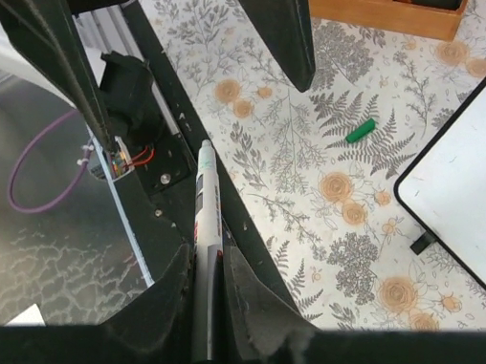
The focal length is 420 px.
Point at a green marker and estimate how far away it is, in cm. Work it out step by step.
Location: (368, 125)
Opposite edges: (347, 142), (374, 122)
Size in the image = √((374 - 347)² + (142 - 122)²) = 34 px
Real size ≈ 4.3 cm
Distance = focal length · real size / size in the image = 420 · 4.3 / 34 = 53.1 cm
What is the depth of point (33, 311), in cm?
58.8
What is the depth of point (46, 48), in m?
0.17
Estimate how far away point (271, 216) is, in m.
0.54
